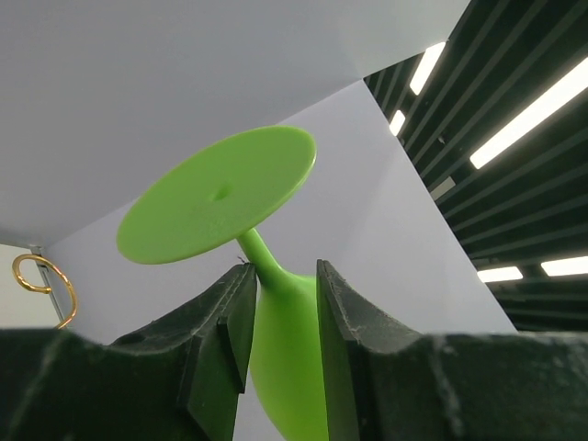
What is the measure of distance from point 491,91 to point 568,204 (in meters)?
0.796

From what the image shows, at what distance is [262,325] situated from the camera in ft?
0.502

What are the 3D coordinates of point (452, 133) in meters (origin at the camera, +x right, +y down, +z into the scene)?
(1.172, -0.685, 2.713)

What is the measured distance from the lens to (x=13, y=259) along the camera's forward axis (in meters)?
0.762

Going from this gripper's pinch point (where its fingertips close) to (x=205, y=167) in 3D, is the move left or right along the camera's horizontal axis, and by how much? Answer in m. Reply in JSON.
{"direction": "left", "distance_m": 0.039}

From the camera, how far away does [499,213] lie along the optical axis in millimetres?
2706

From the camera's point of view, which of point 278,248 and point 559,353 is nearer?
point 559,353

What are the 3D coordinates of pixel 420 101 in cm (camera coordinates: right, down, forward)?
(97.7, -97.8, 285.8)

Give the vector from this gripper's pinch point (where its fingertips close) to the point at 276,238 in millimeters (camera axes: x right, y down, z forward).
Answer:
(-51, 20, 760)

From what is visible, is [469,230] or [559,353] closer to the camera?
[559,353]

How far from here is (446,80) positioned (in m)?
2.441

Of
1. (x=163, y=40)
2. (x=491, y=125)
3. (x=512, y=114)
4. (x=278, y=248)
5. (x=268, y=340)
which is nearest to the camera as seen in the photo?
(x=268, y=340)

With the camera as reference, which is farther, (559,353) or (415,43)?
(415,43)

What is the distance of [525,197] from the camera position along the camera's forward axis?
92.19 inches

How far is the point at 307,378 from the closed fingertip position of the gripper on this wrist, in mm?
49

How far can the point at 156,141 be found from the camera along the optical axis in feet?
2.518

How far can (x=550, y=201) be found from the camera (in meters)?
2.173

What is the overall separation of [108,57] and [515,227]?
281.8 cm

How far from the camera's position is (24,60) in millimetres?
467

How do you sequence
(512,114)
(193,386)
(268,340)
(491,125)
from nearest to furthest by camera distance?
(193,386) < (268,340) < (512,114) < (491,125)

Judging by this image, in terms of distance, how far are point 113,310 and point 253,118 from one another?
1.904 ft

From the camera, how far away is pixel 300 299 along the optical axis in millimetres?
151

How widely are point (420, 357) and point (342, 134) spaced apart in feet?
3.127

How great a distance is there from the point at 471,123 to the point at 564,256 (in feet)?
3.475

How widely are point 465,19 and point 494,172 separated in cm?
103.4

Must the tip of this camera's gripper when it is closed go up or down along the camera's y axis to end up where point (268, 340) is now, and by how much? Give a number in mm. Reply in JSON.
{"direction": "down", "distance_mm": 33}

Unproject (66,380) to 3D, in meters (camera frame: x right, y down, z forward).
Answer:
(-0.022, 0.015, 0.034)
